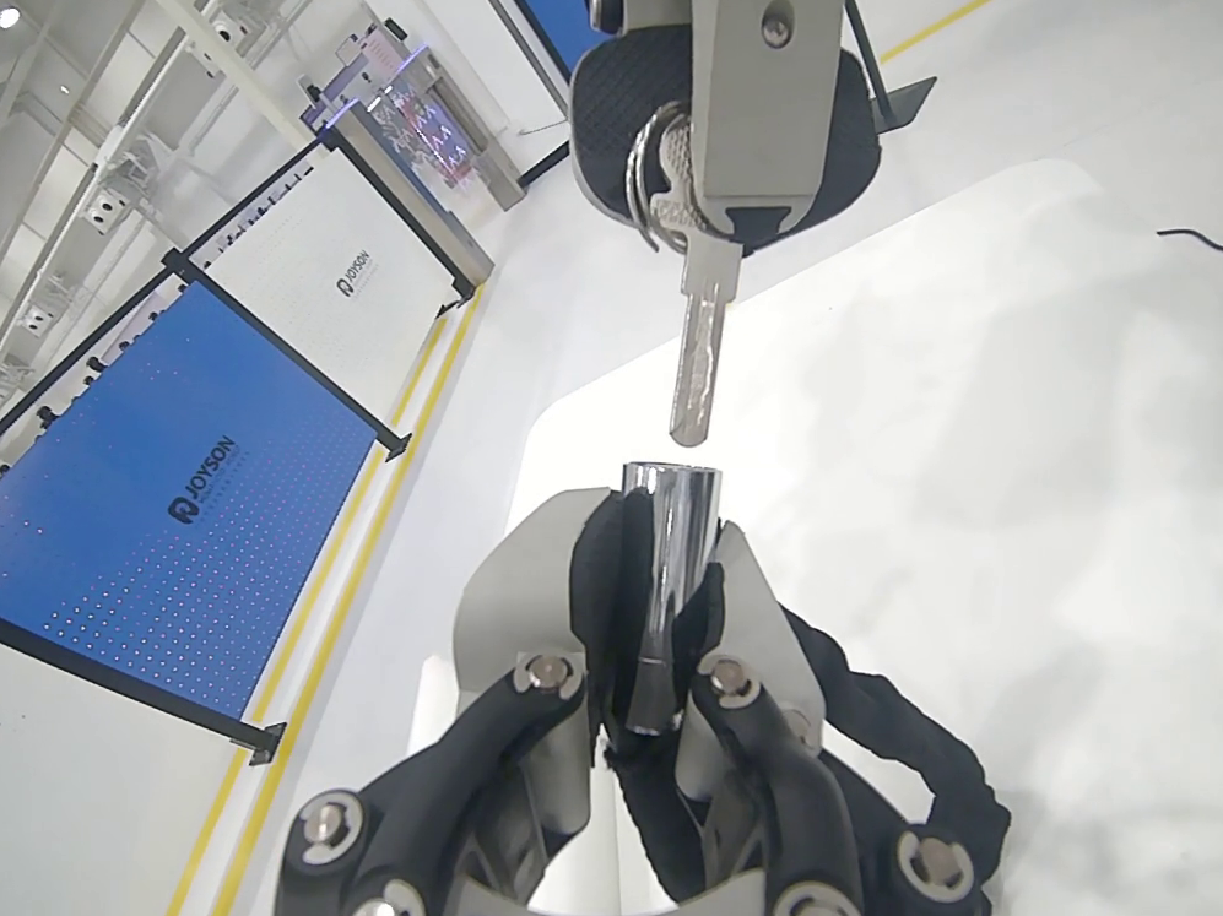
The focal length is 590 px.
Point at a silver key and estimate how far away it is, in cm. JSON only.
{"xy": [714, 259], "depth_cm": 10.7}
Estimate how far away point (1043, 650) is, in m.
0.291
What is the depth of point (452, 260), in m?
3.793
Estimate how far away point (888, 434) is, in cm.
42.2
